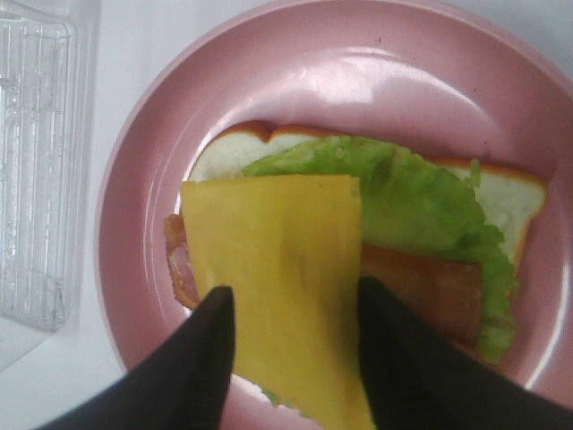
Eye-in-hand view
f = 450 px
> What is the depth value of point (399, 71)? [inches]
6.7 in
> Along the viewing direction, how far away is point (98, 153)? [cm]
23.4 cm
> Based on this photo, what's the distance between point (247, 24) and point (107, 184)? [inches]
3.5 in
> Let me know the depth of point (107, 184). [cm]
19.3 cm
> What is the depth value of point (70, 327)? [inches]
10.1 in
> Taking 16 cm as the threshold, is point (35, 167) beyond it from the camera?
Yes
